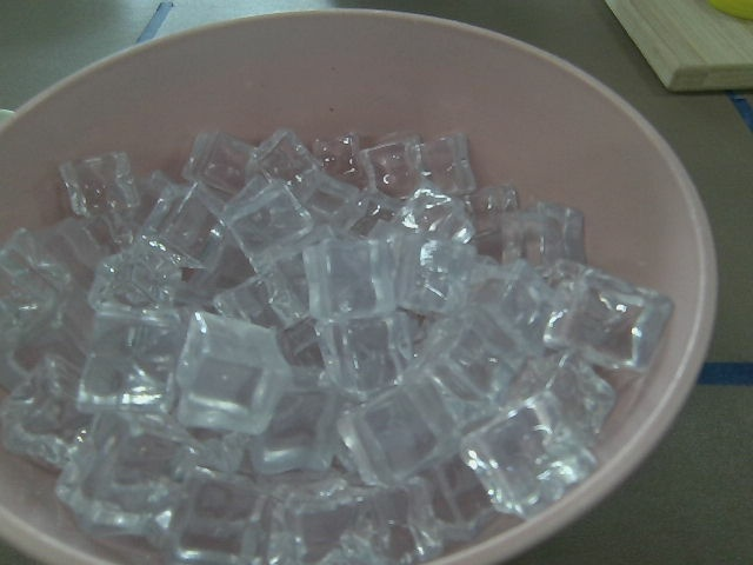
From the viewpoint of this photo, the ice located at [233, 371] is thirteen centimetres away.
